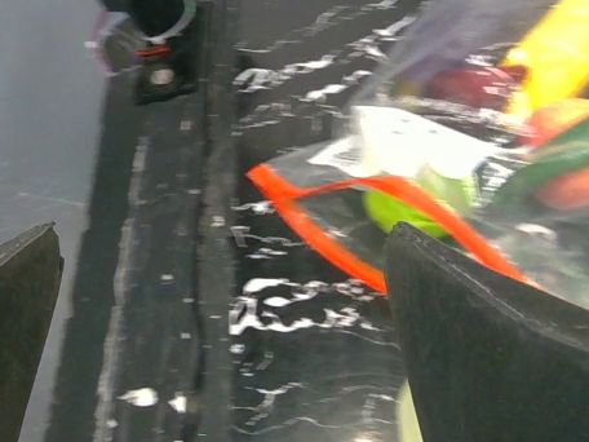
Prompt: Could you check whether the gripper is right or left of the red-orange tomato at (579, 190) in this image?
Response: left

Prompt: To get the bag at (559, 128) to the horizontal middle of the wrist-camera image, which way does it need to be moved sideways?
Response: left

